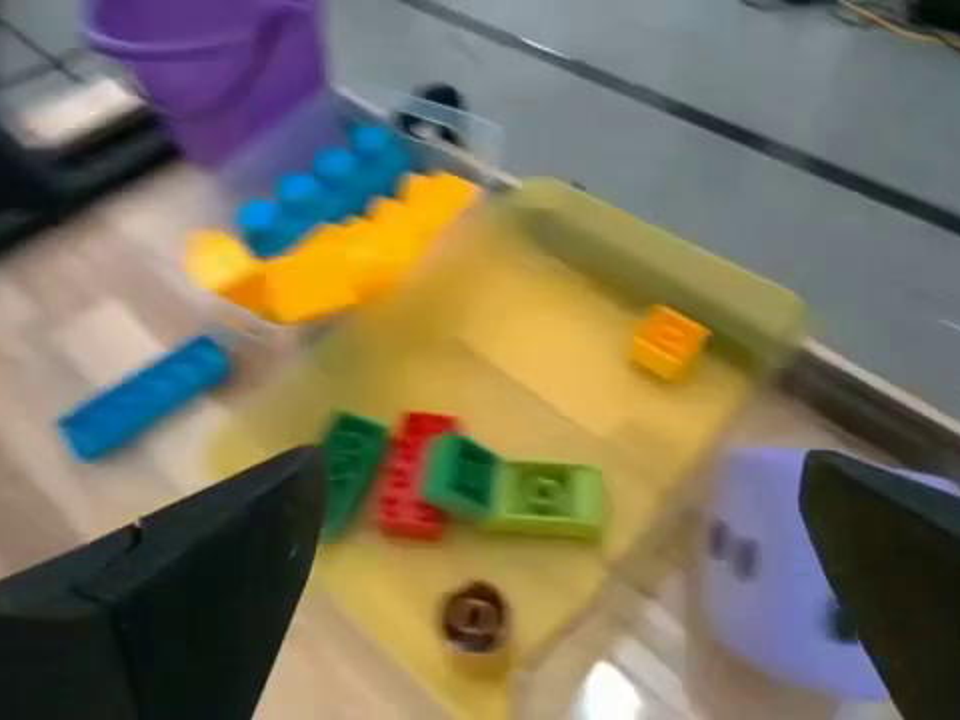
Left of the end effector or right of it, where's the red block near (411, 519)?
Answer:
Left.
how far is the blue block near (117, 417) away from the gripper tips
Round it.
Answer:
35 cm.
What's the forward offset of the red block near (411, 519) from the fingertips along the tool axis? Round it.
Answer:
18 cm.
Where's the small yellow block near (669, 343) relative to the claw, left or right?
Answer:
Right.
gripper cam: up or down to line up with the red block near (411, 519)?
Answer:
Down.
What's the remaining forward stroke to the green block near (549, 493)? Round it.
Answer:
19 cm.
